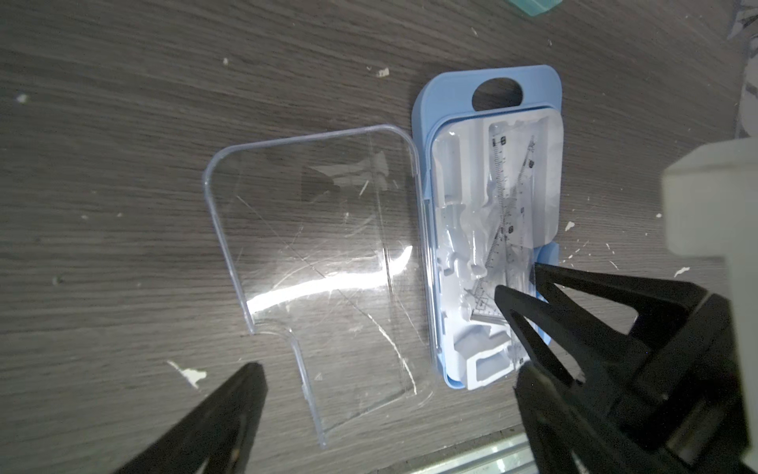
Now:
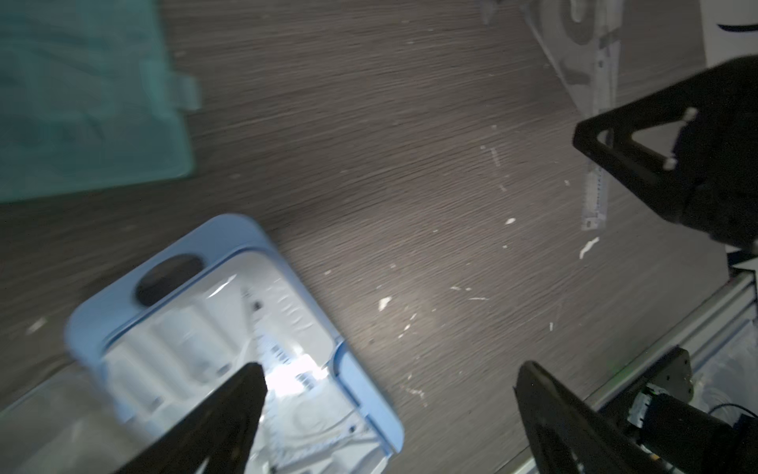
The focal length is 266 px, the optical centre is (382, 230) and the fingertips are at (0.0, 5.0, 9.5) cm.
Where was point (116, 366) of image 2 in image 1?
[436, 146]
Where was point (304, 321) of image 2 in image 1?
[545, 203]
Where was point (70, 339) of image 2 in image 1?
[419, 103]
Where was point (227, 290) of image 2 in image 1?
[524, 135]
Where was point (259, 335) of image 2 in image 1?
[520, 191]
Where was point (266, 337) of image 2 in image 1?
[523, 196]
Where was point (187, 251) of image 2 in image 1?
[517, 80]
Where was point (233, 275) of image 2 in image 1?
[534, 124]
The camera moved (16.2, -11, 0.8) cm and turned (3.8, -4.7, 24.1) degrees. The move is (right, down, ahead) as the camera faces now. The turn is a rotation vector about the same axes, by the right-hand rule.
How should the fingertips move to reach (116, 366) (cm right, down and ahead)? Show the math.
Same point in image 1: (436, 146)
Lens distortion: small
Without the rotation = (436, 146) rotated by (-3.8, 4.7, -24.1) degrees = (422, 145)
Disparity in x = 422 - 116 = 306 px
Pixels from centre = 422 - 382 = 40 px
Depth = (focal length * move right - pixels from centre * move ahead) / disparity = (266 * 16.2 - 40 * 0.8) / 306 = (4309.2 - 32) / 306 = 4277.2 / 306 = 14.0 cm
Right of the camera ≈ -14.1 cm
Down from the camera ≈ 6.8 cm
From the fingertips = (right, down, depth) - fingertips = (-14.1, 6.8, 14.0) - (0.0, 5.0, 9.5) = (-14.1, 1.8, 4.5) cm
If I closed now, would that point be between the fingertips? no
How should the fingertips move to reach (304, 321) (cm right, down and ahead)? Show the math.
Same point in image 1: (545, 203)
Lens distortion: small
Without the rotation = (545, 203) rotated by (-3.8, 4.7, -24.1) degrees = (550, 148)
Disparity in x = 550 - 304 = 246 px
Pixels from centre = 550 - 382 = 168 px
Depth = (focal length * move right - pixels from centre * move ahead) / disparity = (266 * 16.2 - 168 * 0.8) / 246 = (4309.2 - 134.4) / 246 = 4174.8 / 246 = 17.0 cm
Right of the camera ≈ -5.0 cm
Down from the camera ≈ 5.5 cm
From the fingertips = (right, down, depth) - fingertips = (-5.0, 5.5, 17.0) - (0.0, 5.0, 9.5) = (-5.0, 0.5, 7.5) cm
If I closed now, would that point be between the fingertips? no
